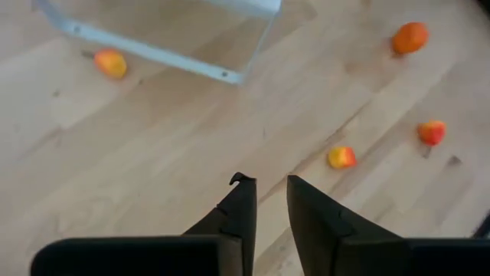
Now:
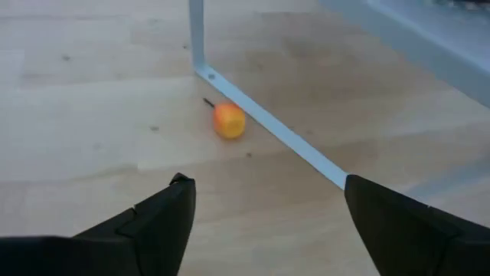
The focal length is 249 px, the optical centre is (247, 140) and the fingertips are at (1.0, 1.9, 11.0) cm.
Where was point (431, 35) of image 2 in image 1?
out of view
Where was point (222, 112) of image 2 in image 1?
[102, 59]
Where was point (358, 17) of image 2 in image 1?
out of view
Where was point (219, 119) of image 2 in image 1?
[103, 66]
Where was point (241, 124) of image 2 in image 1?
[122, 62]
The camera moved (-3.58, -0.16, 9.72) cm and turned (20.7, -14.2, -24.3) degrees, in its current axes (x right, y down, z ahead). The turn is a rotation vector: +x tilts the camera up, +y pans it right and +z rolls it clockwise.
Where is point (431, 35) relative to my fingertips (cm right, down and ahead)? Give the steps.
In image 1: out of view, so can't triangulate
Depth ≈ 10.0 cm
Right of the camera = (x - centre x) × depth / focal length = (431 - 247) × 10.0 / 249 = 7.4 cm
Down from the camera = (y - centre y) × depth / focal length = (35 - 140) × 10.0 / 249 = -4.2 cm
Offset = (right, down, depth) - fingertips = (7.4, -4.2, 10.0) - (1.0, 1.9, 11.0) = (6.4, -6.1, -1.0) cm
Between the fingers? no
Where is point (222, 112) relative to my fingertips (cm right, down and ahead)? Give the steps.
In image 1: (102, 59)
Lens distortion: small, but the shift is too small to rely on once the turn is undone
Depth ≈ 20.8 cm
Right of the camera = (x - centre x) × depth / focal length = (222 - 247) × 20.8 / 249 = -2.1 cm
Down from the camera = (y - centre y) × depth / focal length = (112 - 140) × 20.8 / 249 = -2.3 cm
Offset = (right, down, depth) - fingertips = (-2.1, -2.3, 20.8) - (1.0, 1.9, 11.0) = (-3.1, -4.2, 9.8) cm
Between the fingers? no
